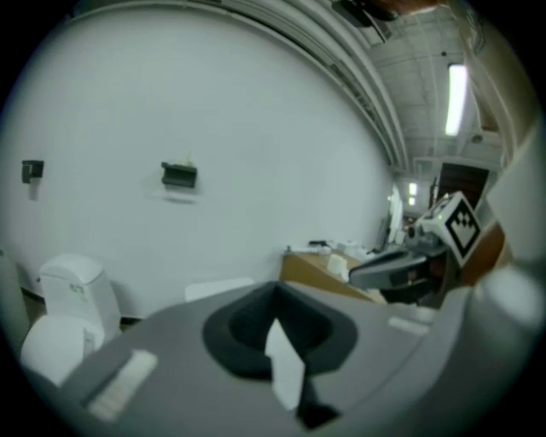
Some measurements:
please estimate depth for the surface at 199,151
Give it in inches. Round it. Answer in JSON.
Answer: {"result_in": 23}
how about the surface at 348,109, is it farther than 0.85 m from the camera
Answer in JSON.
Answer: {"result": true}
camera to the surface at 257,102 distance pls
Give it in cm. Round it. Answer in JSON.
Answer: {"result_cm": 68}
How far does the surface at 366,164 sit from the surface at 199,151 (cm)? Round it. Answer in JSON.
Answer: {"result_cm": 219}
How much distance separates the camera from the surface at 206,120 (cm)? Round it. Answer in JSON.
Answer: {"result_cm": 56}
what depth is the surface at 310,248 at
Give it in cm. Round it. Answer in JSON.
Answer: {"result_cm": 105}
